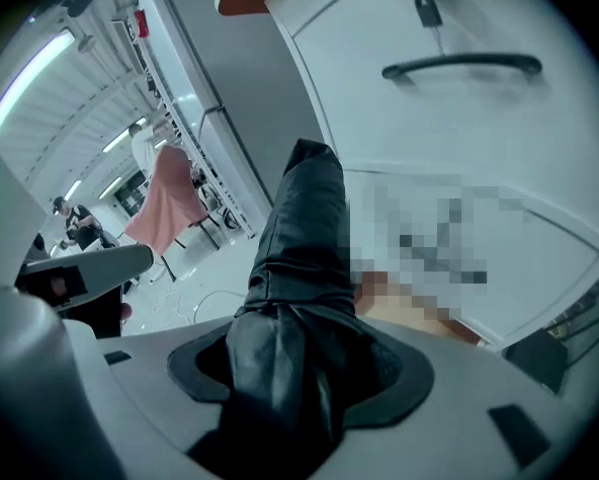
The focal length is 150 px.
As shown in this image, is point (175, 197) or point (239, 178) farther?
point (175, 197)

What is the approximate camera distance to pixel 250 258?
93.2 centimetres

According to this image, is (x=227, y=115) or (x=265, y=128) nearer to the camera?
(x=227, y=115)

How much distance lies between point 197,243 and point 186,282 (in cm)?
56.7

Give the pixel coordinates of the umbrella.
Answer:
[298,247]

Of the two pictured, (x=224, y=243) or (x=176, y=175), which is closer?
(x=176, y=175)

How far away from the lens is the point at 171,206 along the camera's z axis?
34.53 inches

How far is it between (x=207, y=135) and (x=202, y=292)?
868 mm

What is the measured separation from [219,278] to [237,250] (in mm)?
247

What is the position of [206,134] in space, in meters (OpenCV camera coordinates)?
(-0.302, -0.348, 0.395)

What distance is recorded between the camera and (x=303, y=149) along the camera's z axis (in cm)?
14.4

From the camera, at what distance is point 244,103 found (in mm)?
341

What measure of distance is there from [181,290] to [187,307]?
9.22 inches

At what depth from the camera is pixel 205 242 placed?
1365 millimetres

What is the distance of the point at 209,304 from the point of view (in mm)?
746

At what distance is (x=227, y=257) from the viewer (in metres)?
1.033

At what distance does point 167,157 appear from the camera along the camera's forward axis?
0.747 m

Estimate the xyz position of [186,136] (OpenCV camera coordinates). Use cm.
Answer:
(-62.1, -57.7, 63.1)
